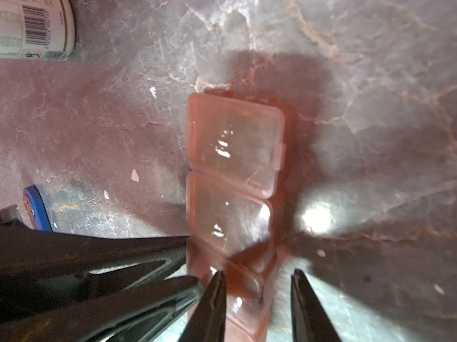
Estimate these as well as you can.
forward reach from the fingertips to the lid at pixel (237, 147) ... 1.6 cm
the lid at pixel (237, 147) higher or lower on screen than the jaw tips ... higher
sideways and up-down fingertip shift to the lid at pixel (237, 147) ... 0.5 cm to the left, 4.9 cm up
